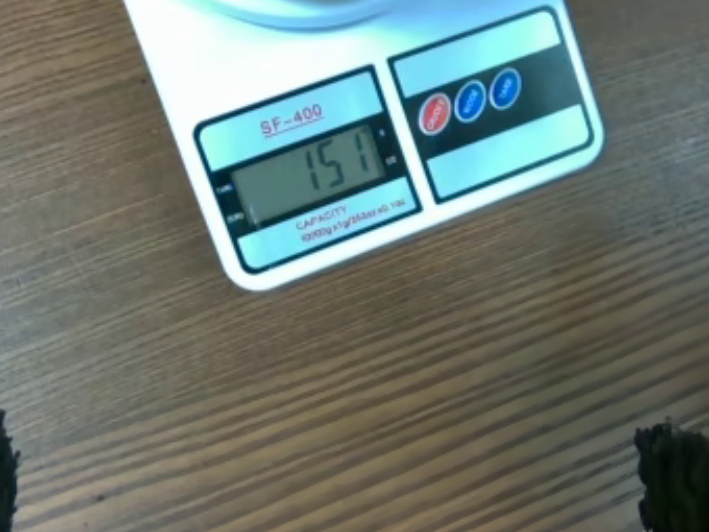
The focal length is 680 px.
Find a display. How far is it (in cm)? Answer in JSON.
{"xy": [330, 165], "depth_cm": 24.0}
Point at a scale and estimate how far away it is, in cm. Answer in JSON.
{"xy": [380, 103], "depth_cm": 24.2}
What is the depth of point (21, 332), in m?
0.240
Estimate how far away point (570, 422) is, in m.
0.266
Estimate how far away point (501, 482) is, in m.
0.260
